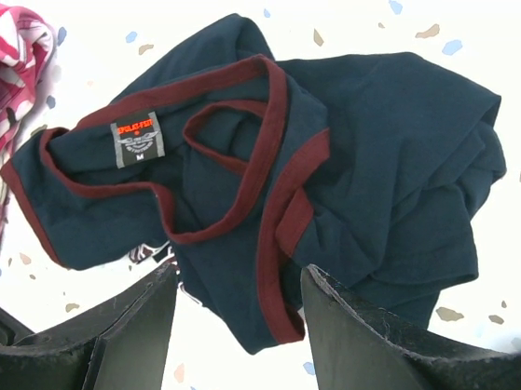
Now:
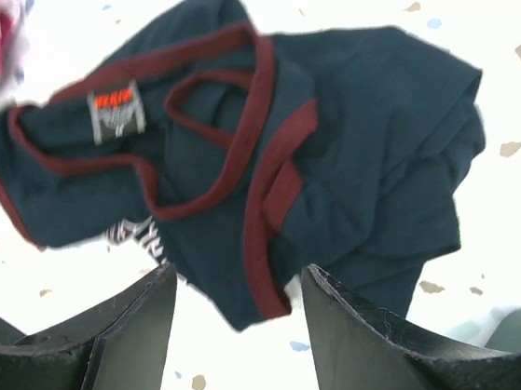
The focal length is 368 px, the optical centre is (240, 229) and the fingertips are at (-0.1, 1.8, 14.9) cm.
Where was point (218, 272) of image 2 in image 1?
[232, 296]
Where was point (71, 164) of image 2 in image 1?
[95, 187]
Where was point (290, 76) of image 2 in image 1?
[303, 106]
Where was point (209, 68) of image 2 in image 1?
[225, 97]
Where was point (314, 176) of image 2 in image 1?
[326, 204]
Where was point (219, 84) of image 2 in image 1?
[235, 113]
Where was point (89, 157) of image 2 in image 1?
[112, 182]
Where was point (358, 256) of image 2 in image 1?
[371, 283]
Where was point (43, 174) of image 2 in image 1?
[69, 197]
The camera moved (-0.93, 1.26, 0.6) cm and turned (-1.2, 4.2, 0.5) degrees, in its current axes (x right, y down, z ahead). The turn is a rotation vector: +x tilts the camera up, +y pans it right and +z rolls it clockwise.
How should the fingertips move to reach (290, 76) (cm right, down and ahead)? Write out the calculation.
Same point in image 1: (303, 106)
Lens distortion: small
With the camera's turn undone = (303, 106) rotated by (1.2, -4.2, -0.5) degrees = (275, 98)
Shift in y = 98 - 76 = 22 px
Pixels from centre = 98 - 229 = -131 px
Depth = (focal length · move down - pixels from centre · move ahead) / shift = (368 · 1.26 - (-131) · 0.6) / 22 = (463.68 - (-78.6)) / 22 = 542.28 / 22 = 24.6 cm
Right of the camera = (x - centre x) · depth / focal length = (290 - 240) · 24.6 / 368 = 3.3 cm
Down from the camera = (y - centre y) · depth / focal length = (76 - 229) · 24.6 / 368 = -10.2 cm
Offset = (right, down, depth) - fingertips = (3.3, -10.2, 24.6) - (-0.1, 1.8, 14.9) = (3.4, -12.0, 9.7) cm
If I closed now, would that point be between the fingertips? no
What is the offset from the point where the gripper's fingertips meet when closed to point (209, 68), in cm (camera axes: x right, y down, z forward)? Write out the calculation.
Same point in image 1: (225, 97)
Lens distortion: small
With the camera's turn undone = (225, 97) rotated by (1.2, -4.2, -0.5) degrees = (196, 88)
Shift in y = 88 - 68 = 20 px
Pixels from centre = 88 - 229 = -141 px
Depth = (focal length · move down - pixels from centre · move ahead) / shift = (368 · 1.26 - (-141) · 0.6) / 20 = (463.68 - (-84.6)) / 20 = 548.28 / 20 = 27.4 cm
Right of the camera = (x - centre x) · depth / focal length = (209 - 240) · 27.4 / 368 = -2.3 cm
Down from the camera = (y - centre y) · depth / focal length = (68 - 229) · 27.4 / 368 = -12.0 cm
Offset = (right, down, depth) - fingertips = (-2.3, -12.0, 27.4) - (-0.1, 1.8, 14.9) = (-2.2, -13.8, 12.5) cm
If I closed now, would that point be between the fingertips? no
